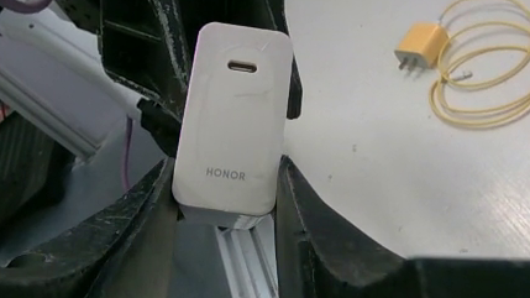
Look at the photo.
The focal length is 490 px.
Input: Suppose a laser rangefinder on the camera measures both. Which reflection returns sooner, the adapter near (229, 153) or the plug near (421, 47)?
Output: the adapter
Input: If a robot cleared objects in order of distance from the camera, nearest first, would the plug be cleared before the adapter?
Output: no
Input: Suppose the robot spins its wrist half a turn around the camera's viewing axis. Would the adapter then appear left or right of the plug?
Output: right
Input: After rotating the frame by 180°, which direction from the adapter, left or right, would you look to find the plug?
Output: left
